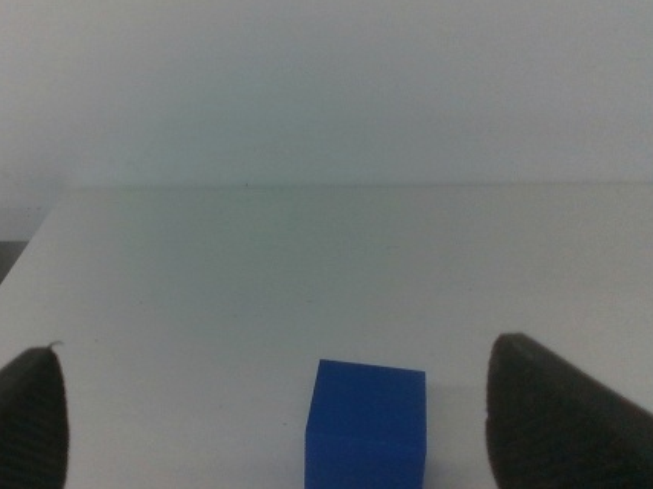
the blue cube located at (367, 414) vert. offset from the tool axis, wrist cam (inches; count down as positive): 4.5
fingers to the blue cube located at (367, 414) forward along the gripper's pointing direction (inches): 5.8
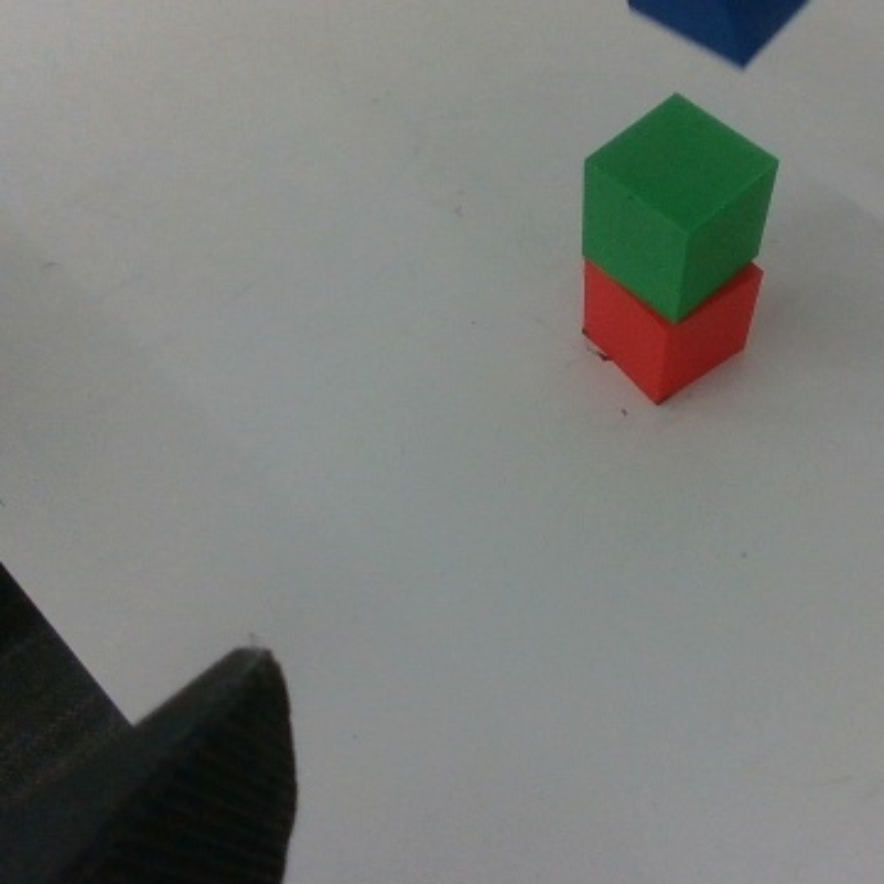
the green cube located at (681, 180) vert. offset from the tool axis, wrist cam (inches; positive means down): -0.9
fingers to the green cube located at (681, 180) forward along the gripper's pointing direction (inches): 11.4
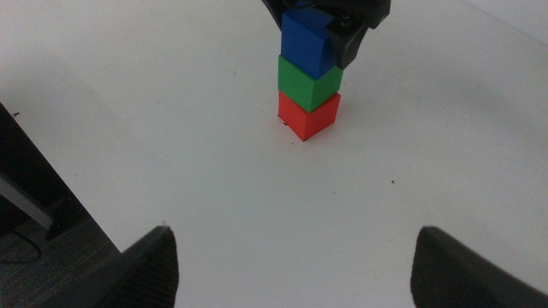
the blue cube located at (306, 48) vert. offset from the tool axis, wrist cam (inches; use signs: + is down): -1.5
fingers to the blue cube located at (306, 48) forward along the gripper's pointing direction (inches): 10.3
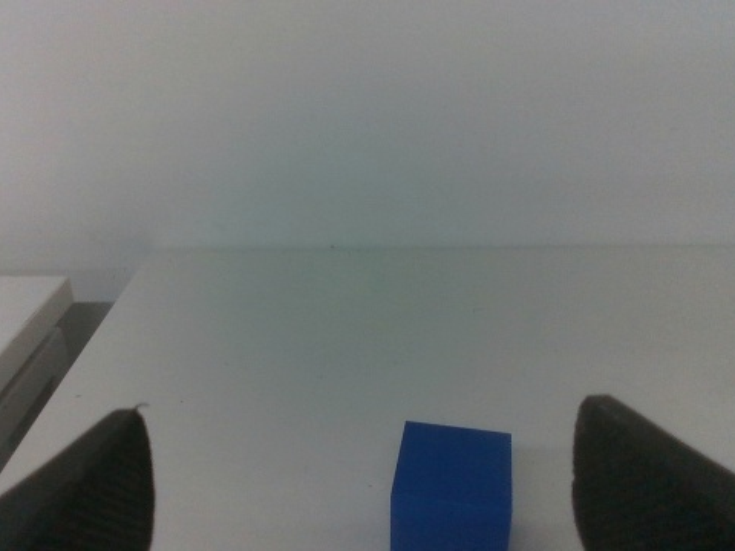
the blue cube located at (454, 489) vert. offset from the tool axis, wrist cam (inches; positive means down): 4.6
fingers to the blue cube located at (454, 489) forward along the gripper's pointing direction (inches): 5.5
